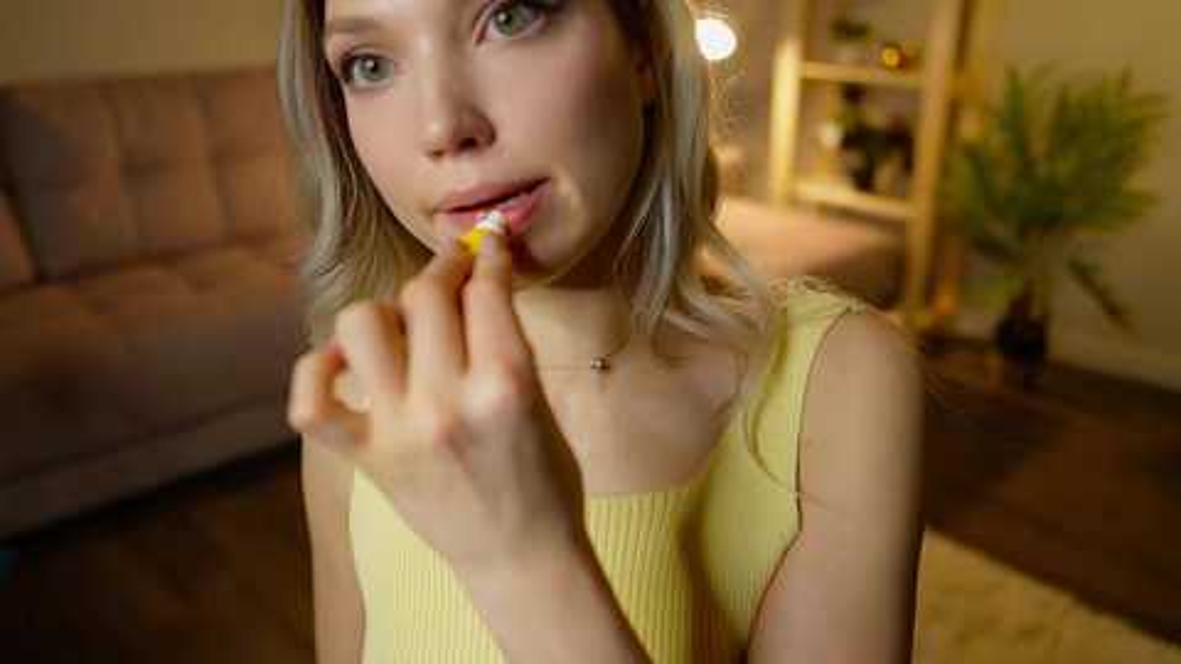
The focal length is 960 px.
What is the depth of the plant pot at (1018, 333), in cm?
284.8
